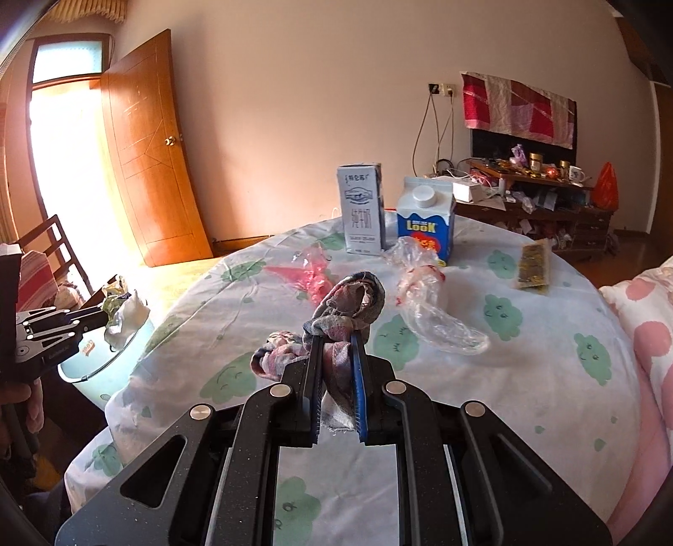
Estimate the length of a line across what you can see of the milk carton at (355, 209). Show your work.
Physical size ≈ 5.8 cm
Endpoints: (341, 211), (383, 208)
Size in pixels = √((383 − 341)² + (211 − 208)²) = 42 px
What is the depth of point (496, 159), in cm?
126.0
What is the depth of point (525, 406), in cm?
13.9
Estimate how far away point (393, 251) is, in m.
0.296
